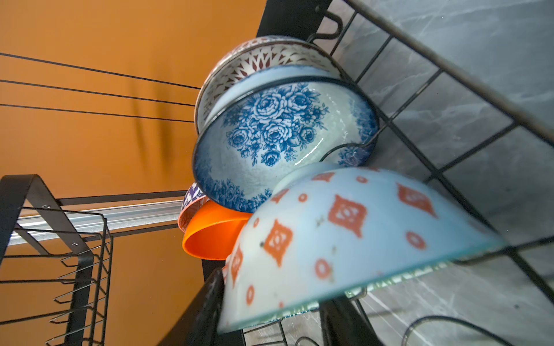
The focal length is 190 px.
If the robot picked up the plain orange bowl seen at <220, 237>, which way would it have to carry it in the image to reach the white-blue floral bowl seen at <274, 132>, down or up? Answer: Up.
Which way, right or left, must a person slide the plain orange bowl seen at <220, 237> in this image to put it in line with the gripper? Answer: Right.
